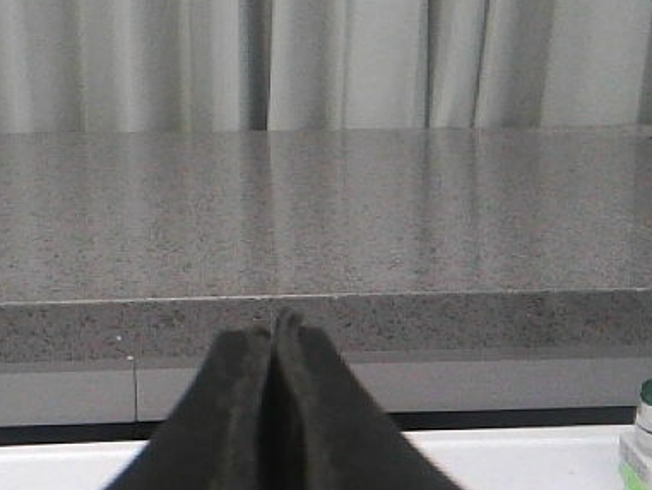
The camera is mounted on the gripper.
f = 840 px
In camera coordinates, the surface at (452, 362) has a depth of 54.6 cm.
Comparing the surface at (527, 393) with the surface at (331, 103), the nearer to the camera is the surface at (527, 393).
Taking depth into account, the surface at (476, 478) and the surface at (486, 84) are 74.1 cm apart.
The surface at (14, 389) appears at a camera distance of 52.9 cm.
Of the surface at (476, 478) and the surface at (486, 84), the one farther from the camera is the surface at (486, 84).
The depth at the surface at (5, 439) is 54.0 cm.
The real-world distance between the surface at (527, 393) and the surface at (452, 362) is approximately 5.5 cm.
The distance separating the surface at (331, 103) and the surface at (5, 439) is roughly 72.7 cm.
